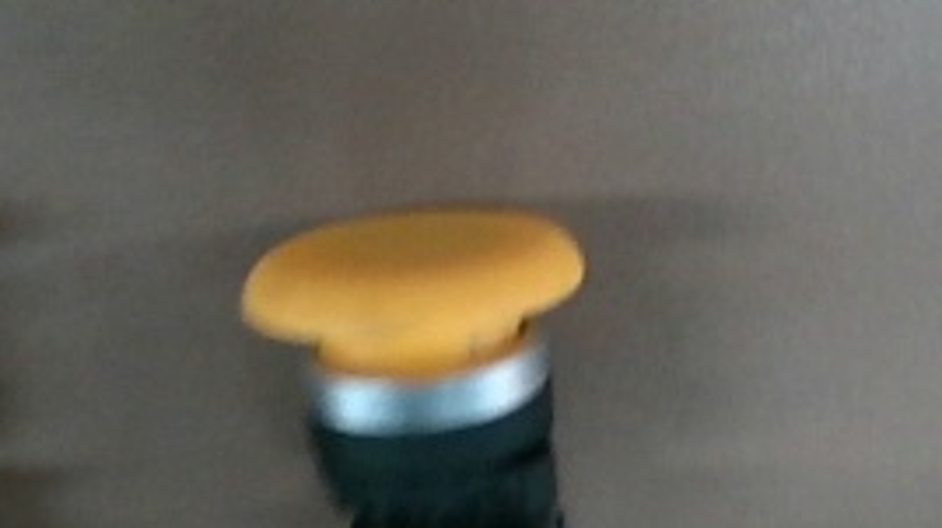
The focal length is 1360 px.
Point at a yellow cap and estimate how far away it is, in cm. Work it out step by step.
Pixel: (425, 291)
Opposite edges: (243, 295), (569, 295)
Apparent size = 569 − 243 = 326 px
Physical size ≈ 3.7 cm
Distance = focal length × physical size ÷ apparent size = 1360 × 3.7 ÷ 326 = 15.4 cm
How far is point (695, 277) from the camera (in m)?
0.179
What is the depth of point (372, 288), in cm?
15.0
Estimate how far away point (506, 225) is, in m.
0.166
